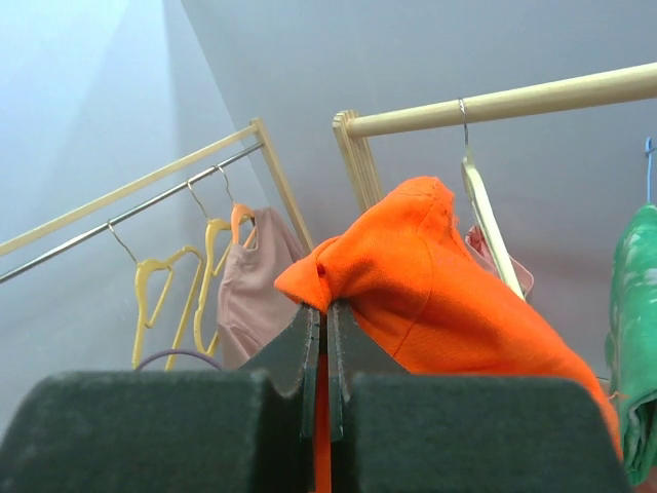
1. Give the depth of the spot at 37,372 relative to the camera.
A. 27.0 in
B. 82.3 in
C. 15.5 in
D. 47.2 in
A.
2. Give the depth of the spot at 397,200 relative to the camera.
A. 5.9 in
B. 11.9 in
A.
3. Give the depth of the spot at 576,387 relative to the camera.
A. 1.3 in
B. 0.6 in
A.
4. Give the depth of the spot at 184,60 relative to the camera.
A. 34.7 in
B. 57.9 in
A.
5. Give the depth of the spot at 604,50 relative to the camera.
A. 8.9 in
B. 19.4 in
B.
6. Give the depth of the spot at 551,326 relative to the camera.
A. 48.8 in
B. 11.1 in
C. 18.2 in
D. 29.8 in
D.
